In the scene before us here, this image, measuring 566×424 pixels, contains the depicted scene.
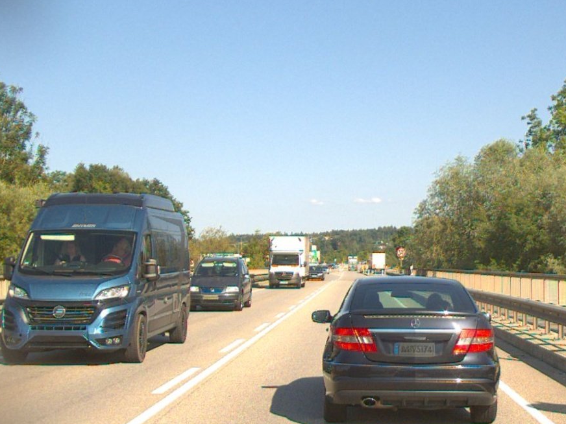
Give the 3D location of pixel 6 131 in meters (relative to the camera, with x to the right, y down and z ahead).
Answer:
(-17.80, -4.93, 70.14)

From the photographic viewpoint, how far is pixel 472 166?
67.6 m

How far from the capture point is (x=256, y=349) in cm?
1890

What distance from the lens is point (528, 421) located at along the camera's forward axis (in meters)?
10.1

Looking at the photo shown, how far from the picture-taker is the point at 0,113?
70121mm

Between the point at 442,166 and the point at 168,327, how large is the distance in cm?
5155

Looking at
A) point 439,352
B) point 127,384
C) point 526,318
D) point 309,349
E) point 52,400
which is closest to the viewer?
point 439,352

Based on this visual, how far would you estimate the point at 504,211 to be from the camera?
58.1m

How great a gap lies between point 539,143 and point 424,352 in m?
69.7

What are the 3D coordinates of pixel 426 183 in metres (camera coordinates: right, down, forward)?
(9.30, -1.74, 67.50)

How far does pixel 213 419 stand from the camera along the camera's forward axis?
10.4 m

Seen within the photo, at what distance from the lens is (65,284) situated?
16.2 meters

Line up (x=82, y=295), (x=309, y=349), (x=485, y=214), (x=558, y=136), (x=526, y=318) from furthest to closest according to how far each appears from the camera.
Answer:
(x=558, y=136) → (x=485, y=214) → (x=526, y=318) → (x=309, y=349) → (x=82, y=295)

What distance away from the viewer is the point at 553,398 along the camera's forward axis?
11.7m

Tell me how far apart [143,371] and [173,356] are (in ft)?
8.41

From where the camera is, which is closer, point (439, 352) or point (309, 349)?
point (439, 352)

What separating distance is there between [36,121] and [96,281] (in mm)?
56832

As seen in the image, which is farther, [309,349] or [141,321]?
[309,349]

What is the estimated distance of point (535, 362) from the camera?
52.7ft

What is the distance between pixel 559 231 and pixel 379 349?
51316 millimetres

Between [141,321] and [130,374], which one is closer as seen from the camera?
[130,374]

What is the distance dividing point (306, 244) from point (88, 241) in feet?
161

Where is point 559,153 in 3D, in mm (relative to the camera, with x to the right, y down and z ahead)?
(20473, -4169, 76652)
